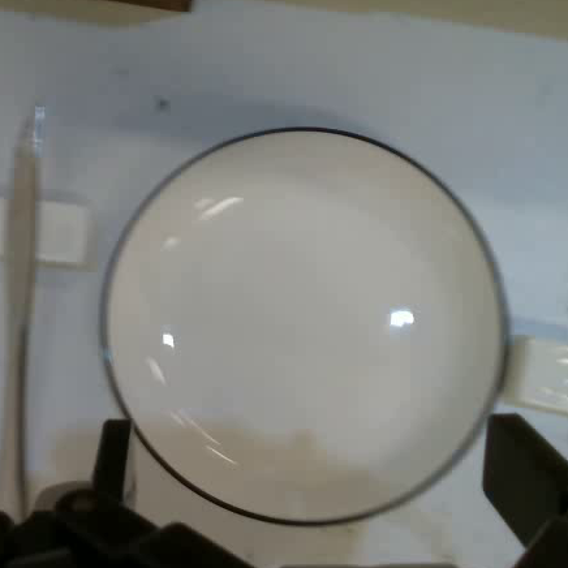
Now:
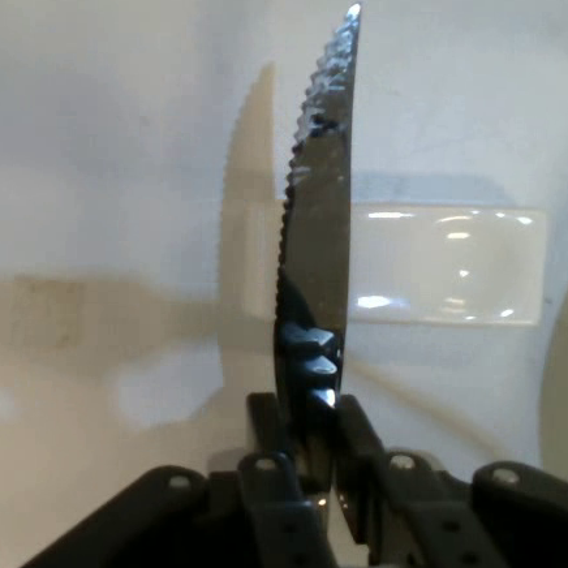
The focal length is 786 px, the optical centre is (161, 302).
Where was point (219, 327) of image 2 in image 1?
out of view
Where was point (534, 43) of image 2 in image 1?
[109, 130]
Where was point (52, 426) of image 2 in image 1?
out of view
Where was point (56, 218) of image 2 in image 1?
out of view
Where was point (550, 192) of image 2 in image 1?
[112, 204]
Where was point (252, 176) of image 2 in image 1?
out of view
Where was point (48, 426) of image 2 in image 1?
out of view
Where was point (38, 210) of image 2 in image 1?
out of view
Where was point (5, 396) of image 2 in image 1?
out of view
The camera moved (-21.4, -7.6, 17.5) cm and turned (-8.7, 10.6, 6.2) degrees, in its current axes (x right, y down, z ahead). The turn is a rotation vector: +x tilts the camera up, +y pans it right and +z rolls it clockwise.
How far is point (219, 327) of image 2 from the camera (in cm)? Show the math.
Match in image 1: out of view, so can't triangulate
Depth by eye ≈ 21.8 cm
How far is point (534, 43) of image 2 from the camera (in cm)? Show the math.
Match in image 1: (109, 130)
Lens distortion: small
With the camera's turn undone = (109, 130) rotated by (8.7, -10.6, -6.2) degrees = (-74, 7)
Parallax in x = -74 - 534 = -608 px
Pixels from centre = -74 - 161 = -235 px
Depth = (focal length × move right - pixels from centre × move ahead) / parallax = (786 × (-21.4) - (-235) × 17.5) / (-608) = (-16820.4 - (-4112.5)) / (-608) = -12707.9 / (-608) = 20.9 cm
